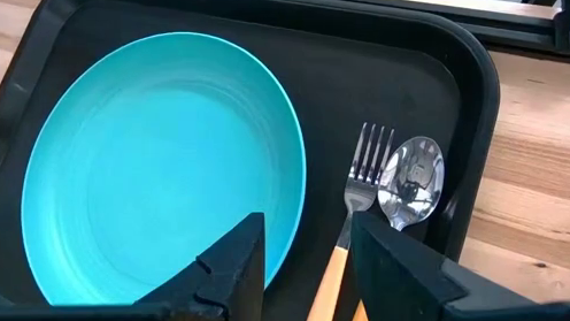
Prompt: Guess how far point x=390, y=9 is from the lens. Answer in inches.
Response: 11.5 in

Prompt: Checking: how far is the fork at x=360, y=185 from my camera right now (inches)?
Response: 11.0 in

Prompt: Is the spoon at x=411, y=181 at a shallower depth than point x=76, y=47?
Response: yes

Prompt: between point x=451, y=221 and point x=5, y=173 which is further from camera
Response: point x=5, y=173

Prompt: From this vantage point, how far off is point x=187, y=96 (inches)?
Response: 13.2 in

